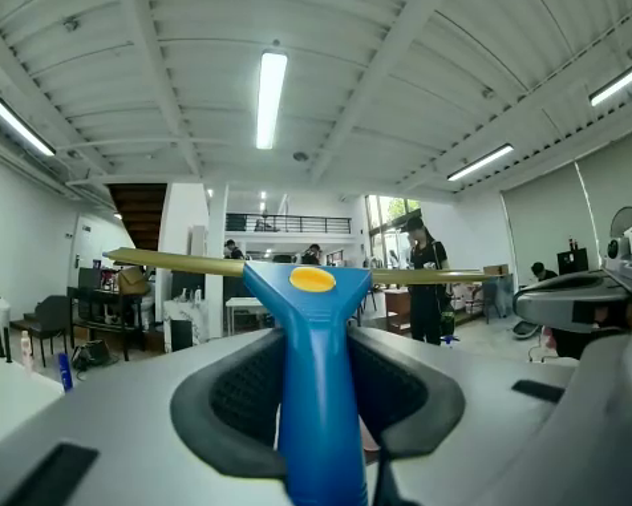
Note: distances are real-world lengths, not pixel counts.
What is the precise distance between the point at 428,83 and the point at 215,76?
2.310 metres

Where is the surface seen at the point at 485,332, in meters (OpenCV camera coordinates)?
(3.216, 1.601, 3.126)

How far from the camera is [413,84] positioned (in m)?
1.661

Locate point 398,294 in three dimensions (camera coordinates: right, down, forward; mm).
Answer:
(1538, 785, 3604)

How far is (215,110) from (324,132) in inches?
58.82

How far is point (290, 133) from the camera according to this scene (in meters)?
2.540

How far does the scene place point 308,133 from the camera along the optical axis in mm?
2559

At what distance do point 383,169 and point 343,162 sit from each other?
88.2 cm

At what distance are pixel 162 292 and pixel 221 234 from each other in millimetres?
1472

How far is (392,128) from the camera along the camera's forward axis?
246.8cm

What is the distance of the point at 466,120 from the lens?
2.128 m

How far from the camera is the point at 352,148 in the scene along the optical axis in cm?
297.4

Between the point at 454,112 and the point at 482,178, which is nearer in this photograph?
the point at 454,112

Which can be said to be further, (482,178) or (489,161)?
(482,178)

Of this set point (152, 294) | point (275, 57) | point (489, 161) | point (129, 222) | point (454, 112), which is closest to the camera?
point (275, 57)

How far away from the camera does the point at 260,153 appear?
298.7cm

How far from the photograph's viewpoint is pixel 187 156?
98.12 inches

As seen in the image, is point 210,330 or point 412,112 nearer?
point 412,112

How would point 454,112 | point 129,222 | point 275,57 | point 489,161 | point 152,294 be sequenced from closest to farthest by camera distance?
point 275,57 < point 454,112 < point 489,161 < point 152,294 < point 129,222

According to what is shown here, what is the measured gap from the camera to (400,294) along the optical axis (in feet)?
11.805

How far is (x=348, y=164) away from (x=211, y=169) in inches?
98.83

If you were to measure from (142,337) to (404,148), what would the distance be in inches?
210.32

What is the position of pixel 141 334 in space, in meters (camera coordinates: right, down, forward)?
(-2.790, 1.385, 2.564)
